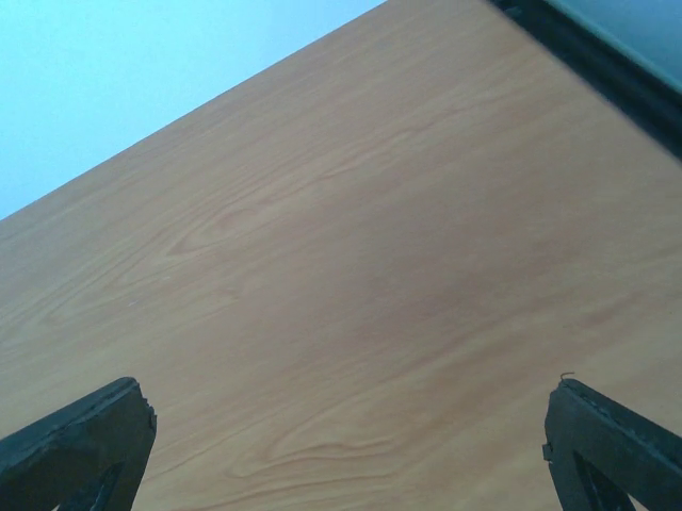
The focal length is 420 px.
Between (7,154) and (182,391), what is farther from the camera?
(7,154)

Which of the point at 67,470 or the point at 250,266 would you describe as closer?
the point at 67,470

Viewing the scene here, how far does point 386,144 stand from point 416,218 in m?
0.081

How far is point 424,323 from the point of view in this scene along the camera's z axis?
25.3 cm

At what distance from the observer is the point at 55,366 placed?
348 mm

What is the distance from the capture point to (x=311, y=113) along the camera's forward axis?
0.397 m

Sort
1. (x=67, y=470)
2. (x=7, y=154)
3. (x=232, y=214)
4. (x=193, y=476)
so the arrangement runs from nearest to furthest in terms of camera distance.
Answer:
(x=67, y=470) < (x=193, y=476) < (x=232, y=214) < (x=7, y=154)

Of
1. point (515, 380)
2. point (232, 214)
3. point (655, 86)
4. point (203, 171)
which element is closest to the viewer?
point (515, 380)

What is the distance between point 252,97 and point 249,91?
0.014 meters

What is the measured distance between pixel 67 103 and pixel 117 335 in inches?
10.52

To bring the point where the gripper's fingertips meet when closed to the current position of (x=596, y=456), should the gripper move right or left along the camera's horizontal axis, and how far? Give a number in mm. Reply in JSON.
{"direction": "right", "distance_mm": 45}

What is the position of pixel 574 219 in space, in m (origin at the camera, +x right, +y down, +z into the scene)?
(0.141, -0.021, 0.251)

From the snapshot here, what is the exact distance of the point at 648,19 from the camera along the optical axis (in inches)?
12.59

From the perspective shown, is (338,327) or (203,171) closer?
(338,327)

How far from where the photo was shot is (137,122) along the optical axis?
18.65 inches

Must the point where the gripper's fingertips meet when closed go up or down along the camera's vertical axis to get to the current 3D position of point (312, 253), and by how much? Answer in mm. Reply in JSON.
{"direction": "up", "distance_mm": 35}

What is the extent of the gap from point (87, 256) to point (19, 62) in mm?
195

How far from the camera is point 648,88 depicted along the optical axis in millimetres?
285

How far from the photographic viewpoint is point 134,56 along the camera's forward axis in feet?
1.379

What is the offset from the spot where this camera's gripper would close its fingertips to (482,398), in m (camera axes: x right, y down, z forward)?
(0.074, 0.043, 0.125)

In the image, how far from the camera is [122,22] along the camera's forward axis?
15.53 inches

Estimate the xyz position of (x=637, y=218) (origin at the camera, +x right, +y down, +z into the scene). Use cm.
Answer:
(17.1, -2.1, 23.8)

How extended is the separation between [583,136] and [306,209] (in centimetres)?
20.3

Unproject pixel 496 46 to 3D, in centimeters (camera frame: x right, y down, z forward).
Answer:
(13.1, -17.8, 35.2)

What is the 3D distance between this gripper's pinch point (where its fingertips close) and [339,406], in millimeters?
160

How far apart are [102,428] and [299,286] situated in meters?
0.224

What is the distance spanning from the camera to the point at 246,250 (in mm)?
336
